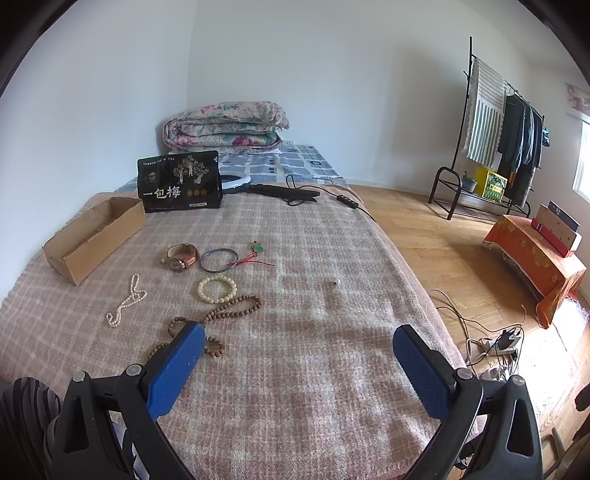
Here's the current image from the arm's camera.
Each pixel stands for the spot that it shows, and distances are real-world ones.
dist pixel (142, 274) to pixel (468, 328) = 105 centimeters.
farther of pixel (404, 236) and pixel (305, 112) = Pixel (305, 112).
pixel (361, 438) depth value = 17 centimeters.
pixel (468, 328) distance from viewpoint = 68 centimeters.
